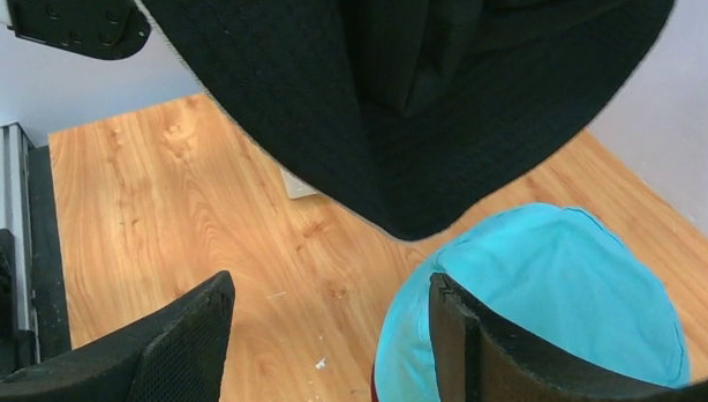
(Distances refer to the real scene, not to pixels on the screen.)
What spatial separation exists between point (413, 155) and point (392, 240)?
43.7cm

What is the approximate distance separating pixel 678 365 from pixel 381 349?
0.21 meters

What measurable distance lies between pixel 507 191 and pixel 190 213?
0.40 metres

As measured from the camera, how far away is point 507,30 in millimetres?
144

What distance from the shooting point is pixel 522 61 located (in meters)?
0.16

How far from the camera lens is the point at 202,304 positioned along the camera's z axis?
115 mm

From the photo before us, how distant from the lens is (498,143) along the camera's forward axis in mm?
166

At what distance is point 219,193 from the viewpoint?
0.63 m

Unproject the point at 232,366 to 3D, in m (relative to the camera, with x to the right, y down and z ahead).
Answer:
(-0.120, 0.164, 0.482)

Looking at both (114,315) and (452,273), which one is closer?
(452,273)

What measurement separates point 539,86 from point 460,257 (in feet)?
0.49

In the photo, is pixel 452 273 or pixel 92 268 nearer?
pixel 452 273

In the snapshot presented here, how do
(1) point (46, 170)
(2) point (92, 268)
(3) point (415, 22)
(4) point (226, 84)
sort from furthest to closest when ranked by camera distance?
(1) point (46, 170)
(2) point (92, 268)
(3) point (415, 22)
(4) point (226, 84)

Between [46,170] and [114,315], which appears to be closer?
[114,315]

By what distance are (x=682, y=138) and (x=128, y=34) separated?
0.60m

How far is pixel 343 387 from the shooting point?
470 millimetres

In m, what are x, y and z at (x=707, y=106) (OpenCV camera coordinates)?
(0.385, -0.102, 0.541)

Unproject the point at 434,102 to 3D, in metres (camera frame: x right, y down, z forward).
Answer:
(0.024, -0.029, 0.148)

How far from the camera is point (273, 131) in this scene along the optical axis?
4.24 inches

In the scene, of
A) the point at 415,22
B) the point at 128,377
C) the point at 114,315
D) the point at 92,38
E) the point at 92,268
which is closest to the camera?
the point at 128,377

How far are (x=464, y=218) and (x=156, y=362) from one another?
542 millimetres

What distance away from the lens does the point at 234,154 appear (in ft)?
2.23

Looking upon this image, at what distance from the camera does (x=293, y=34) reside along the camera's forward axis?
102 mm
